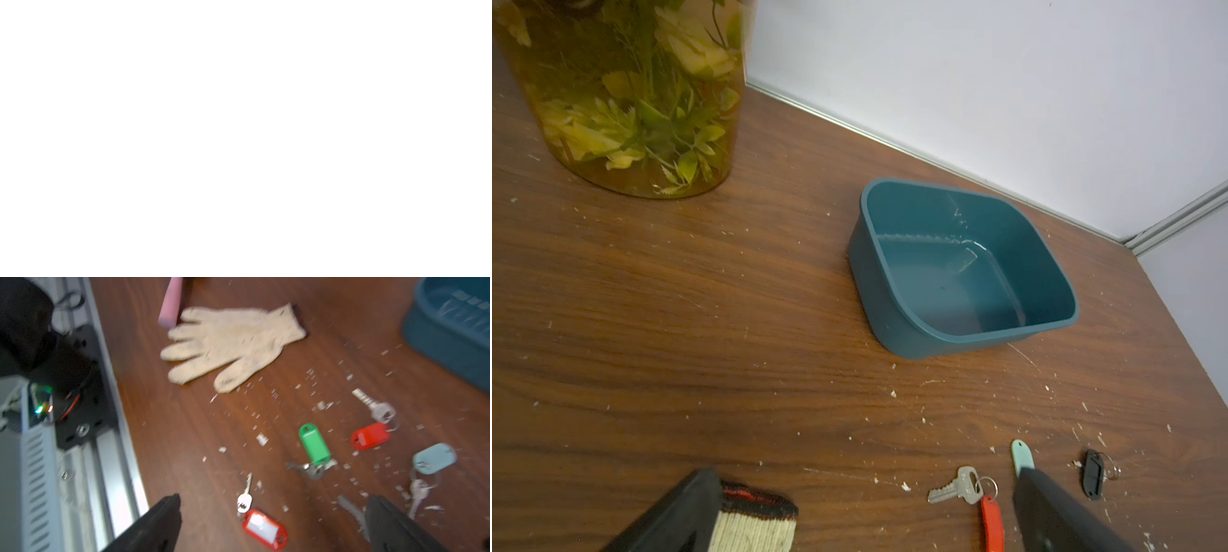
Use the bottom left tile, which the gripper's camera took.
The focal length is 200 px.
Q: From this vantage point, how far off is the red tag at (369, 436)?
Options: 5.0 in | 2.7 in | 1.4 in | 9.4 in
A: 9.4 in
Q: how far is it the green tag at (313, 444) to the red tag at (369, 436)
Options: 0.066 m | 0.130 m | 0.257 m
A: 0.066 m
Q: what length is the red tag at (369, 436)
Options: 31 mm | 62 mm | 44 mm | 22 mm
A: 44 mm
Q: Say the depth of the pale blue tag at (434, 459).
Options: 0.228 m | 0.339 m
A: 0.228 m
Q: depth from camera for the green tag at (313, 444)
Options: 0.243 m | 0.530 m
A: 0.243 m
